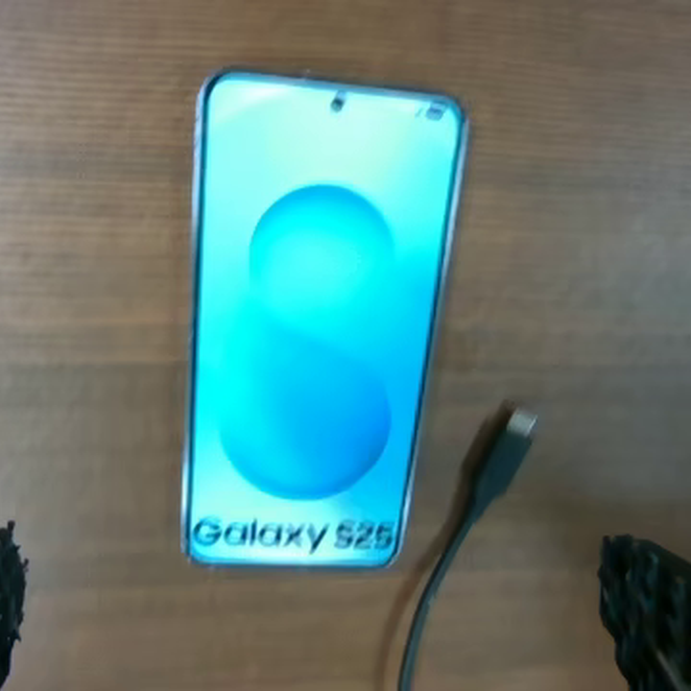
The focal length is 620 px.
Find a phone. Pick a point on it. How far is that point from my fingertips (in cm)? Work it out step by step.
Where the fingertips would meet: at (316, 568), depth ~ 9.5 cm
Phone: at (329, 160), depth ~ 16.4 cm
Ahead = object depth - fingertip depth = 16.4 - 9.5 = 6.9 cm
Right of the fingertips ~ 0.3 cm
Down from the fingertips ~ -8.3 cm
Total distance = sqrt(ahead**2 + right**2 + down**2) = sqrt(6.9**2 + 0.3**2 + (-8.3)**2) = 10.8 cm
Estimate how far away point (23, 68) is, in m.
0.157
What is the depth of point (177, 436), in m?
0.191
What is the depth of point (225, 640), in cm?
21.5
